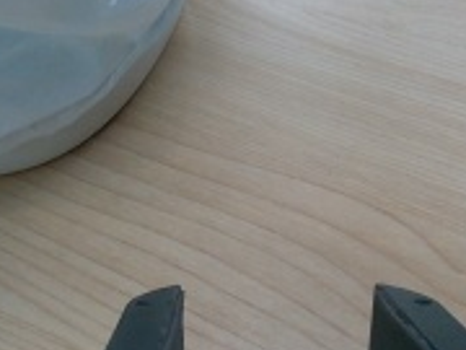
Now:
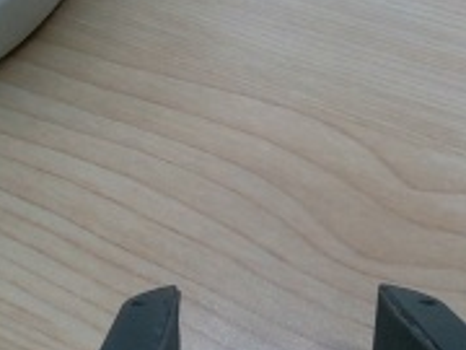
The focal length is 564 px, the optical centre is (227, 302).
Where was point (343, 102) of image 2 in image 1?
[393, 190]
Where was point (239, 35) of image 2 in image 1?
[298, 125]
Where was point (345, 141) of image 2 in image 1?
[397, 226]
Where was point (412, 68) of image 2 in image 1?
[455, 162]
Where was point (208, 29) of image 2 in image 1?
[270, 119]
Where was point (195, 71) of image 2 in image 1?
[260, 157]
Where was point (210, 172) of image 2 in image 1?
[278, 251]
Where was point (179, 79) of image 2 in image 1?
[246, 164]
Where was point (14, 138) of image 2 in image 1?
[101, 213]
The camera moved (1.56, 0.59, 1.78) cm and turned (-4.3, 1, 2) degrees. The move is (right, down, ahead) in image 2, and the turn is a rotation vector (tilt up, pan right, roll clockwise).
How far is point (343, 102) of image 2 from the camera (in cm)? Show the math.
Match in image 1: (393, 190)
Lens distortion: small
With the camera's turn undone = (393, 190) rotated by (4.3, -1, -2) degrees = (380, 140)
Parallax in y = 140 - 102 = 38 px
Pixels from centre = 140 - 302 = -162 px
Depth = (focal length * move down - pixels from centre * move ahead) / parallax = (564 * 0.59 - (-162) * 1.78) / 38 = (332.76 - (-288.36)) / 38 = 621.12 / 38 = 16.3 cm
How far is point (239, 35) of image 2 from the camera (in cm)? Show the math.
Match in image 1: (298, 125)
Lens distortion: small
With the camera's turn undone = (298, 125) rotated by (4.3, -1, -2) degrees = (283, 75)
Parallax in x = 283 - 239 = 44 px
Pixels from centre = 283 - 227 = 56 px
Depth = (focal length * move right - pixels from centre * move ahead) / parallax = (564 * 1.56 - 56 * 1.78) / 44 = (879.84 - 99.68) / 44 = 780.16 / 44 = 17.7 cm
